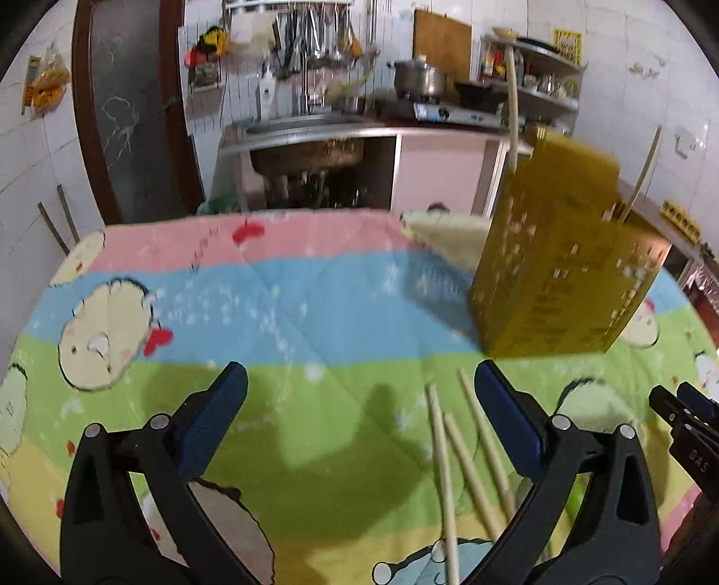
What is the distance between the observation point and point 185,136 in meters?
1.007

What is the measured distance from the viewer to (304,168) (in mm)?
919

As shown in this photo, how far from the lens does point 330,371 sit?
181 millimetres

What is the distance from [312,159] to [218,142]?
2.047ft

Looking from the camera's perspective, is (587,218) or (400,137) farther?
(400,137)

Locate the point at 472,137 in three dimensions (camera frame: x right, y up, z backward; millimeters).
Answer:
(509, 671, -1053)

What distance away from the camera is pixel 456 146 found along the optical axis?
1059mm

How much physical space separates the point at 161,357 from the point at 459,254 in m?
0.295

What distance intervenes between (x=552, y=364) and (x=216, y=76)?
4.319 feet

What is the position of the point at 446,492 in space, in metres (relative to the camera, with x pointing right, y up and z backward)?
(0.050, -0.118, -0.121)

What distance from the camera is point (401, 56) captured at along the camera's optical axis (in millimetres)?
1109

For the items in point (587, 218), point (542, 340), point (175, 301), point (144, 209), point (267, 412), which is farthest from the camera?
point (144, 209)

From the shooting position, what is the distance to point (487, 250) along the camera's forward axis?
8.16 inches

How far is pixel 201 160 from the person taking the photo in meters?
1.127

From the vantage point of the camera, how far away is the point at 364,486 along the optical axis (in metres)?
0.127

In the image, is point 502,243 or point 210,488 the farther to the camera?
point 502,243

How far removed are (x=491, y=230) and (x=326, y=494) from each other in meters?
0.216

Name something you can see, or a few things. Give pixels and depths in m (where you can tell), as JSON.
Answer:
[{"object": "pot", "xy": [418, 77], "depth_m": 0.919}, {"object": "dark door", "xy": [122, 113]}, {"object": "cartoon-print tablecloth", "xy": [270, 293], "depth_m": 0.231}, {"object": "sink", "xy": [310, 126]}, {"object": "yellow perforated utensil holder", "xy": [557, 270], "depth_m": 0.138}]
